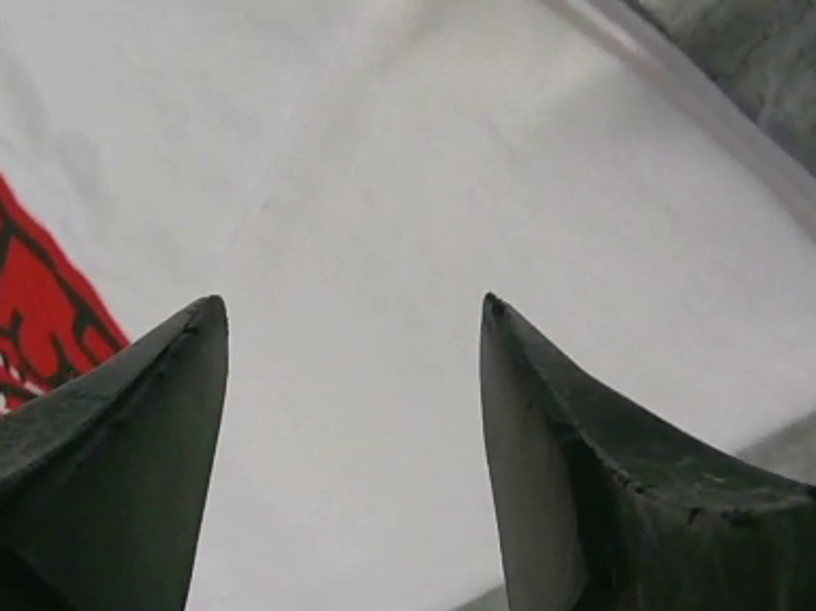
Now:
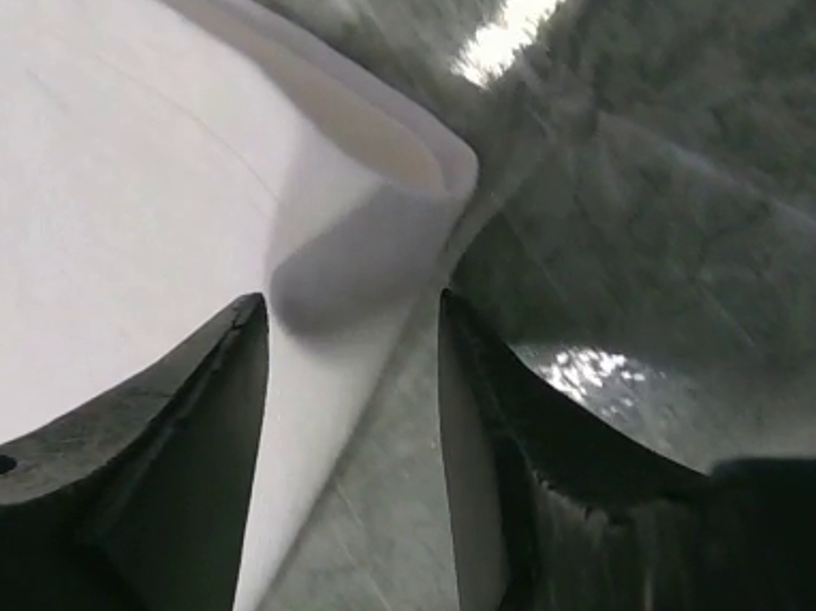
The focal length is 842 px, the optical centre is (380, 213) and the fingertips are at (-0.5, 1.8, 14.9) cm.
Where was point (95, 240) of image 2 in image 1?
[484, 266]
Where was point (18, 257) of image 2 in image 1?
[376, 256]
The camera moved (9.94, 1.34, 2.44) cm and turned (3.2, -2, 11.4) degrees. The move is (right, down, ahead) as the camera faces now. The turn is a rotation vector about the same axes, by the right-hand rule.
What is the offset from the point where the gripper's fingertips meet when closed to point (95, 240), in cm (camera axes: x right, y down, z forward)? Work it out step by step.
Same point in image 1: (484, 266)
Lens distortion: small
Without the rotation = (484, 266) rotated by (-3.2, 2, -11.4) degrees = (528, 289)
Disparity in x = 528 − 95 = 433 px
Pixels from centre = 528 − 380 = 148 px
Depth = (focal length × move right − pixels from centre × move ahead) / disparity = (842 × 9.94 − 148 × 2.44) / 433 = (8369.48 − 361.12) / 433 = 8008.36 / 433 = 18.5 cm
Right of the camera = (x − centre x) × depth / focal length = (95 − 380) × 18.5 / 842 = -6.3 cm
Down from the camera = (y − centre y) × depth / focal length = (240 − 213) × 18.5 / 842 = 0.6 cm
From the fingertips = (right, down, depth) − fingertips = (-6.3, 0.6, 18.5) − (-0.5, 1.8, 14.9) = (-5.8, -1.2, 3.6) cm
Would closing now pinch that exact spot? no
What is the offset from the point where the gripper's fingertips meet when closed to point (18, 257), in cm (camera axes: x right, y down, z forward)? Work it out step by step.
Same point in image 1: (376, 256)
Lens distortion: small
Without the rotation = (376, 256) rotated by (-3.2, 2, -11.4) degrees = (419, 300)
Disparity in x = 419 − 18 = 401 px
Pixels from centre = 419 − 380 = 39 px
Depth = (focal length × move right − pixels from centre × move ahead) / disparity = (842 × 9.94 − 39 × 2.44) / 401 = (8369.48 − 95.16) / 401 = 8274.32 / 401 = 20.6 cm
Right of the camera = (x − centre x) × depth / focal length = (18 − 380) × 20.6 / 842 = -8.9 cm
Down from the camera = (y − centre y) × depth / focal length = (257 − 213) × 20.6 / 842 = 1.1 cm
From the fingertips = (right, down, depth) − fingertips = (-8.9, 1.1, 20.6) − (-0.5, 1.8, 14.9) = (-8.4, -0.7, 5.7) cm
Would closing now pinch that exact spot? no
